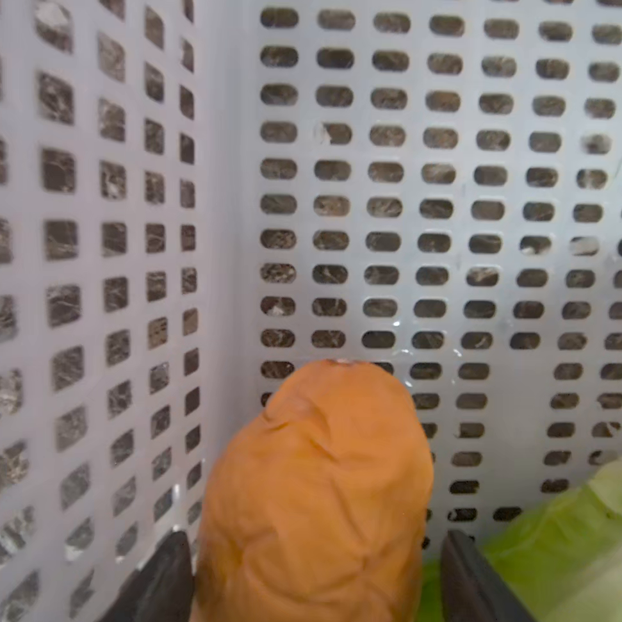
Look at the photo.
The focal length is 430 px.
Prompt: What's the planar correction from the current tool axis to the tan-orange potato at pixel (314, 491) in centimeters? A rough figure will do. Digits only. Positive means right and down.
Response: 0, -2

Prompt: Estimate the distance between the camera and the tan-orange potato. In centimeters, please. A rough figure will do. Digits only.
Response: 8

